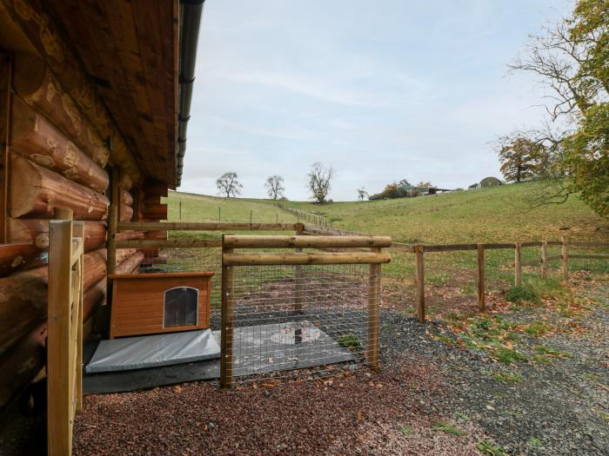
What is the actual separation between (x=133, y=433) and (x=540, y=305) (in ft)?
25.5

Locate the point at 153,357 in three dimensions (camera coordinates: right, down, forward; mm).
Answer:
(-1744, 1497, 3633)

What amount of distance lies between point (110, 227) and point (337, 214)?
38.0 meters

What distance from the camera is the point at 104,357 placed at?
3586mm

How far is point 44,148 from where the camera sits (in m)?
2.56

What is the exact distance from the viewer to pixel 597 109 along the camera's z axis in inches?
447

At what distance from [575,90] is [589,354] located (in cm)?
1500

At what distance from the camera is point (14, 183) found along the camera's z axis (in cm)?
227

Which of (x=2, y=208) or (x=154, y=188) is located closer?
(x=2, y=208)

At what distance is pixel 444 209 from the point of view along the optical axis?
31.7 metres

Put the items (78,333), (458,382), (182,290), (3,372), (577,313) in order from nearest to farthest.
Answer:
1. (3,372)
2. (78,333)
3. (458,382)
4. (182,290)
5. (577,313)

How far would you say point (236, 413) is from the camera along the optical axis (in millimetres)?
2703

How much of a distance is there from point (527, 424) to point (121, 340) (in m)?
4.56

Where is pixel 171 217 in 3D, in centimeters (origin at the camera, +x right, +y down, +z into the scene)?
(-1049, -83, 2486)

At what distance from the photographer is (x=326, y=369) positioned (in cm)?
360

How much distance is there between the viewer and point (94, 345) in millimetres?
4039

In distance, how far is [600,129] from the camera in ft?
36.7

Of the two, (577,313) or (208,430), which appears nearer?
(208,430)

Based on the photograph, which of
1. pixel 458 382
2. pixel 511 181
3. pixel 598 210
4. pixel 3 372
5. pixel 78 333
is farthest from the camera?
pixel 511 181

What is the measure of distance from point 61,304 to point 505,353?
16.3 ft

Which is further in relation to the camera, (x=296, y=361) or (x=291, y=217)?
(x=291, y=217)

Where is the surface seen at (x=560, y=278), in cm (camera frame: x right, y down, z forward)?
(776, 153, 952)

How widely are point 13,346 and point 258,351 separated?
2405mm
